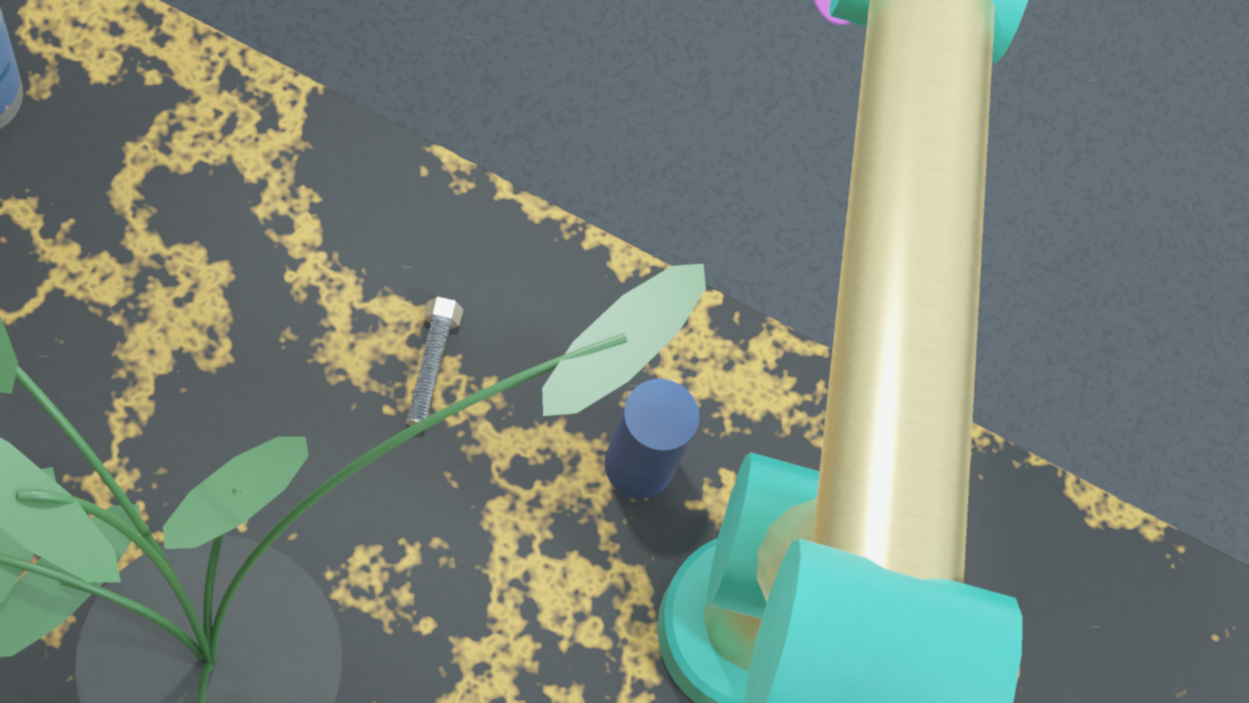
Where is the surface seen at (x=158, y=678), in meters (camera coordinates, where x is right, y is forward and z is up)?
(-0.230, 1.020, -0.161)

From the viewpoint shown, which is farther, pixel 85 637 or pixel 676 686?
pixel 676 686

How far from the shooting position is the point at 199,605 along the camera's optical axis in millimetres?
1035

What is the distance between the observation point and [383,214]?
1.253 meters

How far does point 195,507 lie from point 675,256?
132.2 centimetres

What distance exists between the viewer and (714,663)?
45.05 inches

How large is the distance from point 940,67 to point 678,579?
363 mm

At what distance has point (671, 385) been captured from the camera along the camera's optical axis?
44.94 inches

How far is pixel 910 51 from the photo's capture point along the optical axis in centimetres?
93.7

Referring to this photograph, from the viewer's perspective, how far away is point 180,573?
3.412 ft

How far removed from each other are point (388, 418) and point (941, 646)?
530mm

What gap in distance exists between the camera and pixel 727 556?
0.997m

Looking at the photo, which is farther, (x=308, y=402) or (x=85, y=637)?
(x=308, y=402)

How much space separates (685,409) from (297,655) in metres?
0.253

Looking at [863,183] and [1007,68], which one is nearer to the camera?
[863,183]

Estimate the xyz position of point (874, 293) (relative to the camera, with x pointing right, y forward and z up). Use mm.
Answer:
(103, 855, 24)

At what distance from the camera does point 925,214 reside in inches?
34.49
